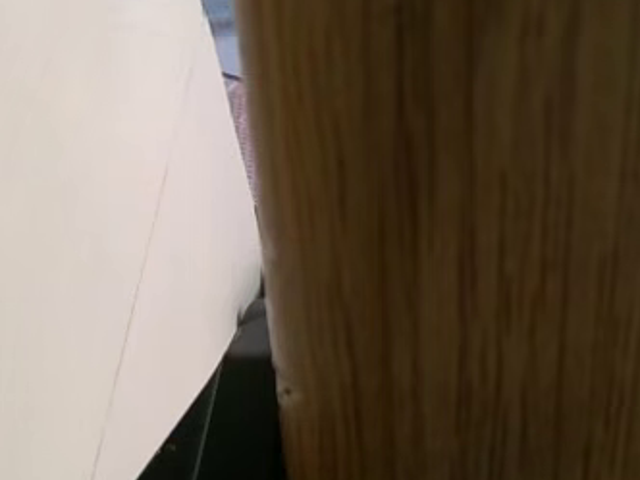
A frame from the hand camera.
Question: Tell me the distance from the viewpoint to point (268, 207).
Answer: 54 mm

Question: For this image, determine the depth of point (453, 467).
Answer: 57 mm

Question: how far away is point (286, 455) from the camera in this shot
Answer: 63 mm

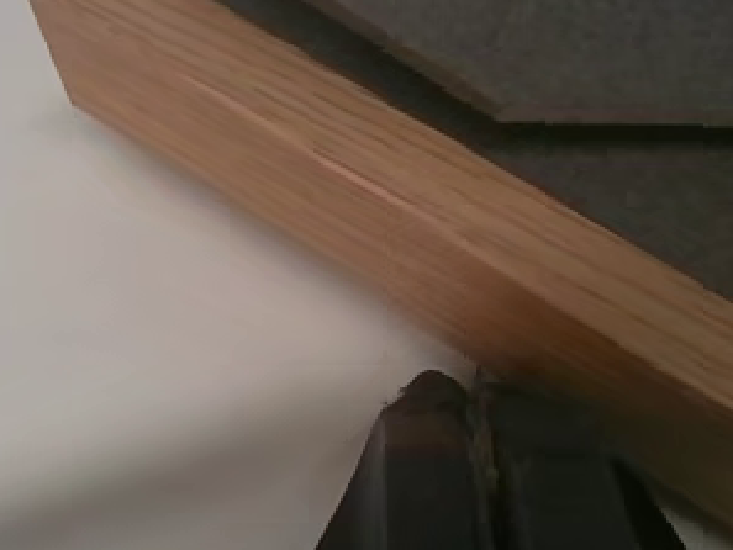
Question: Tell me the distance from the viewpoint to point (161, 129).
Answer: 101 mm

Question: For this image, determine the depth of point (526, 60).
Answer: 89 mm

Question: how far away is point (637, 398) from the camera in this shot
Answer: 82 mm

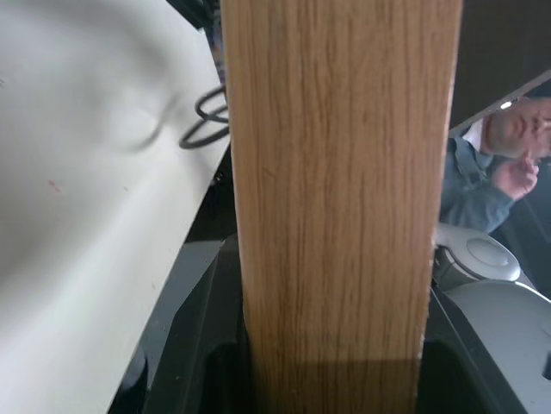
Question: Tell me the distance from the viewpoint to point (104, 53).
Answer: 243 mm

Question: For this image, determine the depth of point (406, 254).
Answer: 56 mm

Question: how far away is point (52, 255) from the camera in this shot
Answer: 168 mm

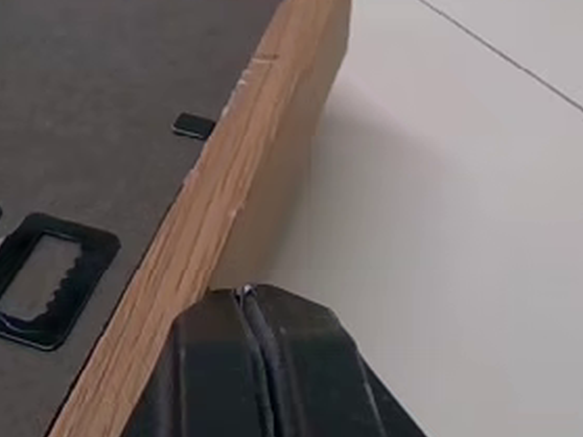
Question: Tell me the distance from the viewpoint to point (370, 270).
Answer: 151 mm

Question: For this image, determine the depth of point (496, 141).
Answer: 176 mm

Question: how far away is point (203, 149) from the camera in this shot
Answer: 124 mm

